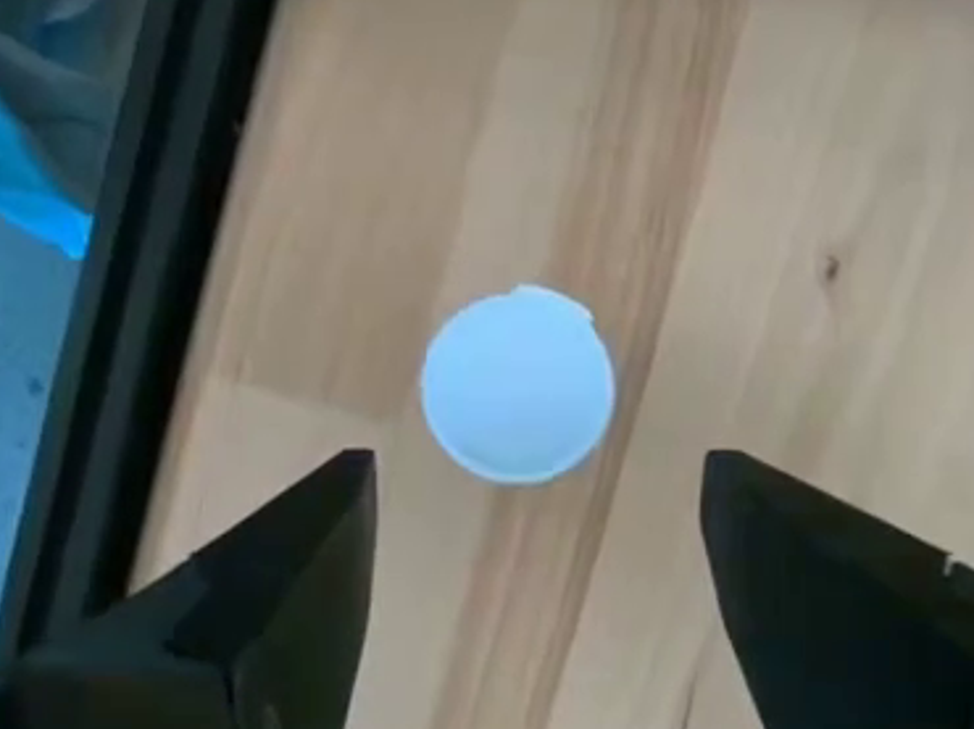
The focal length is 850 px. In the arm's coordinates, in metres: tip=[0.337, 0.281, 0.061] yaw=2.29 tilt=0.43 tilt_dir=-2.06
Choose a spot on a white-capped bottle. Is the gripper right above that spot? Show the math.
White-capped bottle: pixel (522, 388)
Where the gripper would land: (549, 489)
Error right in the picture ≈ -0.004 m
Error up in the picture ≈ 0.013 m
Picture right, in the arm's axes = (cos(yaw), sin(yaw)) = (cos(2.29), sin(2.29)) = (-0.659, 0.752)
Picture up, in the arm's axes = (-sin(yaw), cos(yaw)) = (-0.752, -0.659)
Move = error right × picture right + error up × picture up = -0.004 × (-0.659, 0.752) + 0.013 × (-0.752, -0.659) = (-0.007, -0.012) m
Target = tip + move = (0.337, 0.281) + (-0.007, -0.012) = (0.330, 0.269) m
Distance to move = √((-0.007)² + (-0.012)²) = 0.014 m
Lined up (within 0.02 m)? 0.014 < 0.02, so yes
